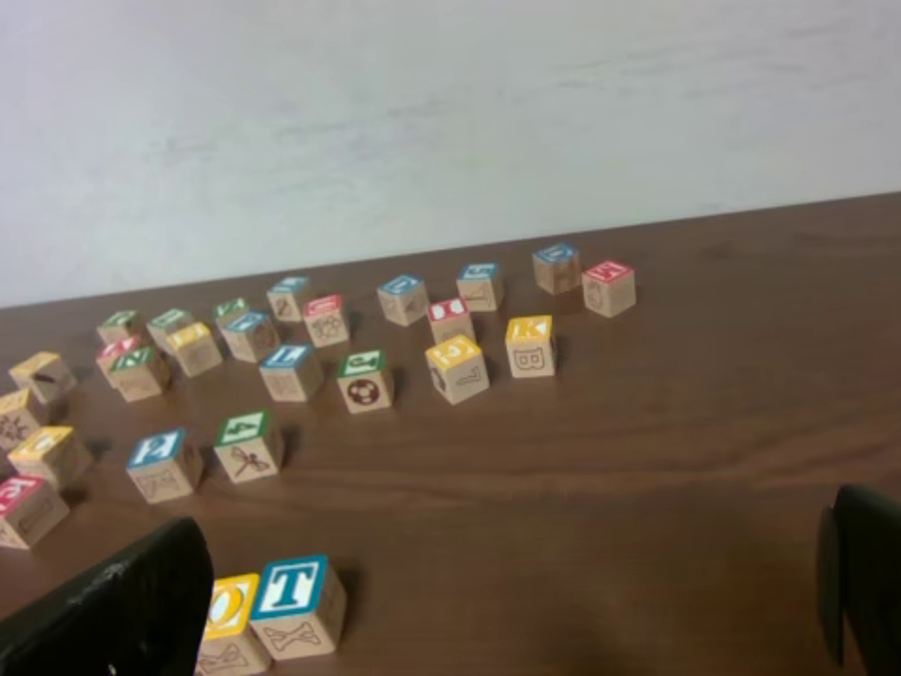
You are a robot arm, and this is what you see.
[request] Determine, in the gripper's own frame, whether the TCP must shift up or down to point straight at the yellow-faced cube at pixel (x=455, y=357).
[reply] Down.
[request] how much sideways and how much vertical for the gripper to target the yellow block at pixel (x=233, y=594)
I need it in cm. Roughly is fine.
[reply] Left by 12 cm, then down by 15 cm.
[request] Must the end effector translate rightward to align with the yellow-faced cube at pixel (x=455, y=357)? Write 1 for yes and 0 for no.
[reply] 0
